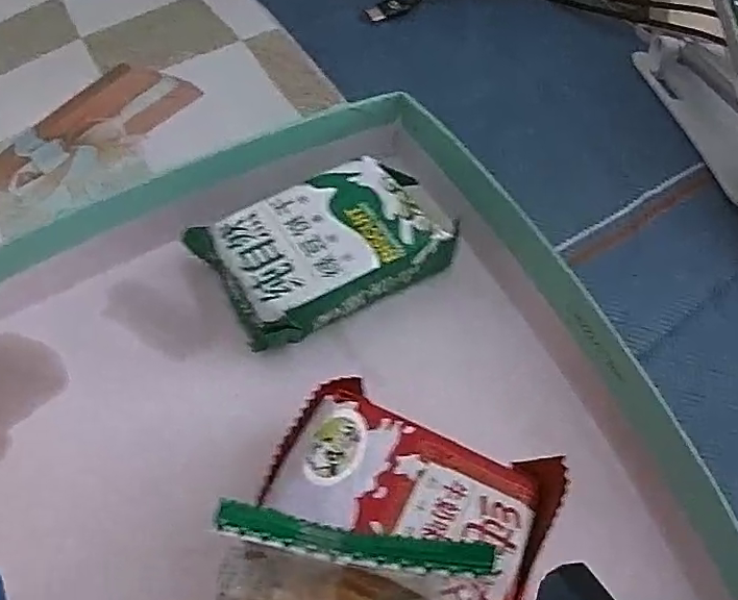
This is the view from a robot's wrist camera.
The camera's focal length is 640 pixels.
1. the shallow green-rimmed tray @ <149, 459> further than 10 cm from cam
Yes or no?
yes
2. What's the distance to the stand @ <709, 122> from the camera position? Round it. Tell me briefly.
The camera is separated from the stand @ <709, 122> by 28 cm.
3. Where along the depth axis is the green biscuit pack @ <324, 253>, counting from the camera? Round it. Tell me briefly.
The camera is separated from the green biscuit pack @ <324, 253> by 19 cm.
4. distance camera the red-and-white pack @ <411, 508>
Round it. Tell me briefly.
From the viewpoint of this photo, the red-and-white pack @ <411, 508> is 15 cm away.
